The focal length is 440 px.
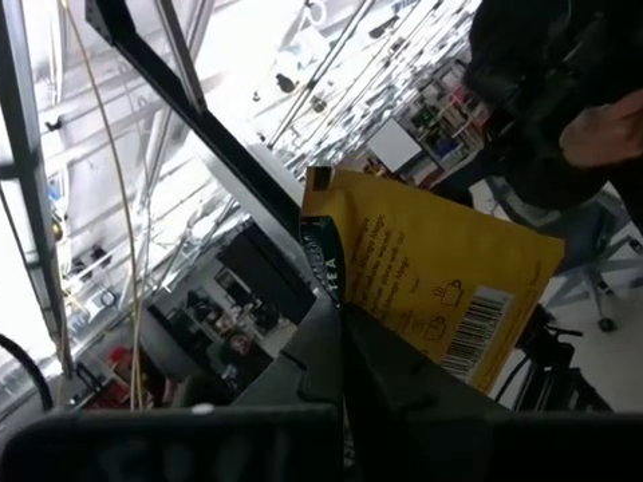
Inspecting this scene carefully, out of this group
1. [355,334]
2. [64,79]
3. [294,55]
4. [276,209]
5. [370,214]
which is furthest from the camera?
[294,55]

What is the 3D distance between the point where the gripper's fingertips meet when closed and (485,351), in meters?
0.043

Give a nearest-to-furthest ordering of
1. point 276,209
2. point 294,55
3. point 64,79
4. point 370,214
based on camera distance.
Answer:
point 370,214
point 276,209
point 64,79
point 294,55

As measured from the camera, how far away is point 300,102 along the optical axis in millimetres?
4704

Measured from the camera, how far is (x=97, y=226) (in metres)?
4.326

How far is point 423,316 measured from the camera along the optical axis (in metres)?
0.116

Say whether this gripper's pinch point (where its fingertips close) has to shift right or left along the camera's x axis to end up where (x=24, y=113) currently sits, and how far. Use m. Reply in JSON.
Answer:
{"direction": "left", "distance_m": 1.080}

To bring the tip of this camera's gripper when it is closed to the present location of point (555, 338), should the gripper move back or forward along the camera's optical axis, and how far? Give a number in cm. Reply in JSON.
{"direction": "forward", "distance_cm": 78.3}

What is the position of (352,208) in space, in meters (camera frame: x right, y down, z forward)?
(0.007, -0.008, 0.105)

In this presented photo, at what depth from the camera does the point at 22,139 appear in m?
1.595

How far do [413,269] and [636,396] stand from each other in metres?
2.089

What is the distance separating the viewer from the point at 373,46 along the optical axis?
434.6cm

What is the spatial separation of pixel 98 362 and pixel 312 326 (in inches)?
195.90

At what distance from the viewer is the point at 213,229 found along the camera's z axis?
4.757 m

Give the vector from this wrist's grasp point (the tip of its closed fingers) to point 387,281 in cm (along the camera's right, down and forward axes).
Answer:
(1.1, -1.0, 0.2)

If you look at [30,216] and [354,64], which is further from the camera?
[354,64]

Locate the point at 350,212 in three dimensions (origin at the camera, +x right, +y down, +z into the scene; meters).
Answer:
(0.007, -0.007, 0.105)

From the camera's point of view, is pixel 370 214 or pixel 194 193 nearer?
pixel 370 214

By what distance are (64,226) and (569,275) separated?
159.29 inches

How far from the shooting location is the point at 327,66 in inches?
173.99

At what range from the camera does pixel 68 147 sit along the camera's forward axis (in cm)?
319.6

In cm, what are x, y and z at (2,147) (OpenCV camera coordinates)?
(-121.3, -35.4, 158.9)

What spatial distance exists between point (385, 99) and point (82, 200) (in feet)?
10.616

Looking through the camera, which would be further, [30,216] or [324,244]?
[30,216]

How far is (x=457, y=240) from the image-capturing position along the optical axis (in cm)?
11.3

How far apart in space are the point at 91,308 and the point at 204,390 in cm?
507.3

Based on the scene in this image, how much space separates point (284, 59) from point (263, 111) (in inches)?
24.65
